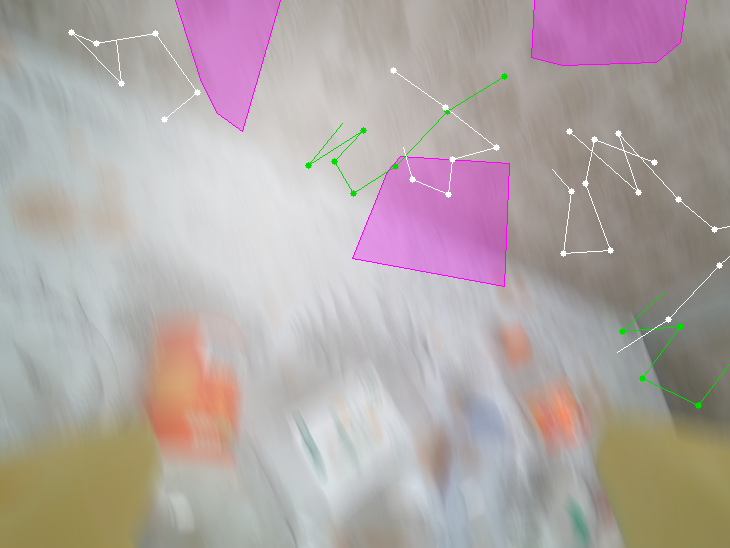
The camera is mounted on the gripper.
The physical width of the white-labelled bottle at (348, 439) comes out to 8.3cm.
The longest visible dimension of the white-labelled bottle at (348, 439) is 14.2cm.
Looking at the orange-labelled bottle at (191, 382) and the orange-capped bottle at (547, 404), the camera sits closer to the orange-labelled bottle.
